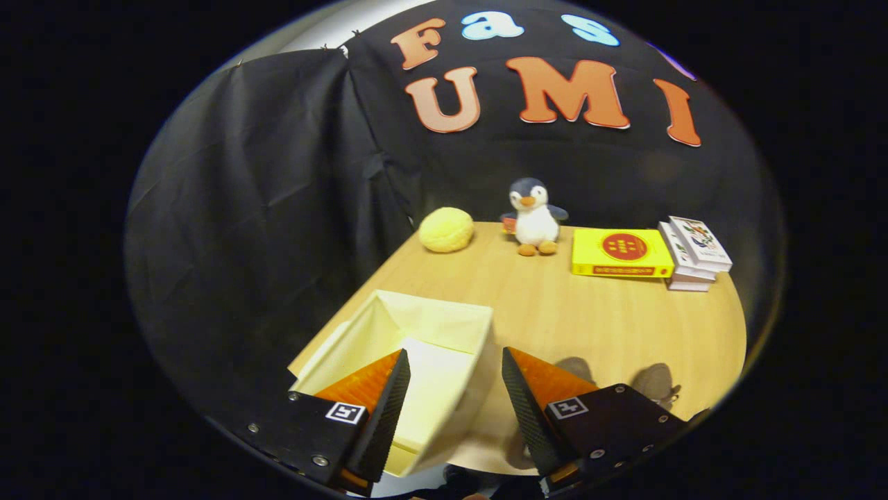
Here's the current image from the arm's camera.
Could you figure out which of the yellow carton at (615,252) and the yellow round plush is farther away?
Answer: The yellow round plush.
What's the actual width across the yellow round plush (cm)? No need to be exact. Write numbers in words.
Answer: Sixteen centimetres.
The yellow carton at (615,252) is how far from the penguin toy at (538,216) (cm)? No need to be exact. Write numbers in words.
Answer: Twenty-three centimetres.
